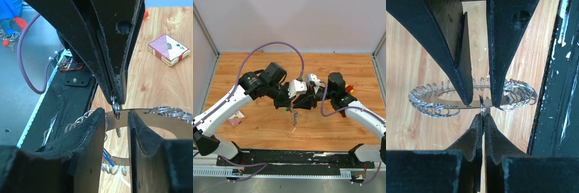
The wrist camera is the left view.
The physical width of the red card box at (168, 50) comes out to 9 centimeters.
